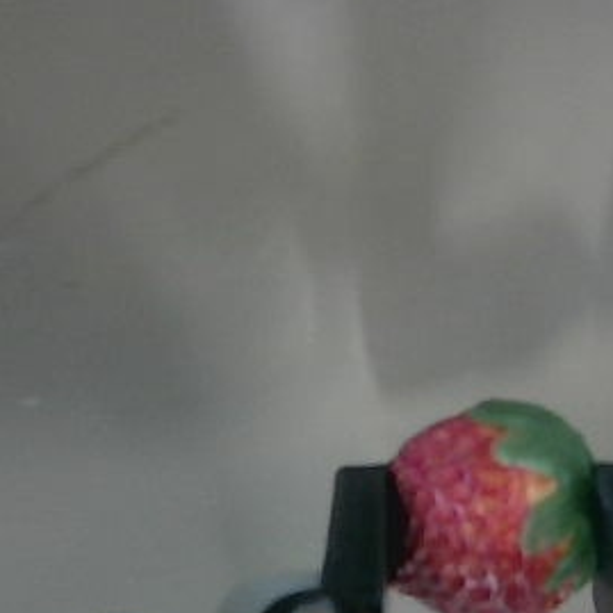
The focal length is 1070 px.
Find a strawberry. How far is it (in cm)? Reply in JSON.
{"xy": [493, 479], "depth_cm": 13.8}
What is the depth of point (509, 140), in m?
0.154
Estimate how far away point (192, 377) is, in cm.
16.8
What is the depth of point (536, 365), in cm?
18.5
